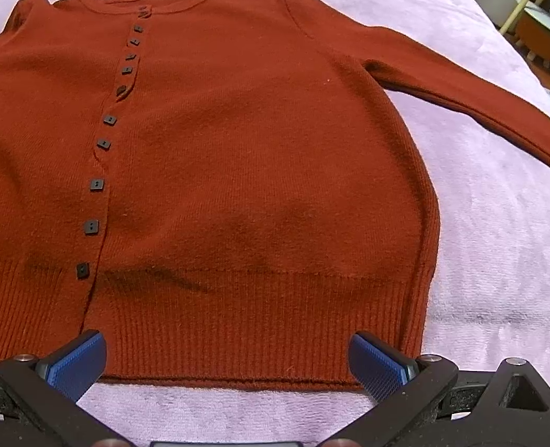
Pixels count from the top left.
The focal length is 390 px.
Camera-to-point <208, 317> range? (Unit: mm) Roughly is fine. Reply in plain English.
From the lens, point <208, 317> is about 219 mm away.
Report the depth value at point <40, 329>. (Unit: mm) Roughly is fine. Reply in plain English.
The z-distance from the camera to point <40, 329> is 201 mm.
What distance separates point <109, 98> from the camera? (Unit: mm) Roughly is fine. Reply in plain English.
The distance between the lens and point <109, 98> is 301 mm.
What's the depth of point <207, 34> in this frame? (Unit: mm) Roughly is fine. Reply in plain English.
From the look of it, point <207, 34> is 383 mm from the camera.
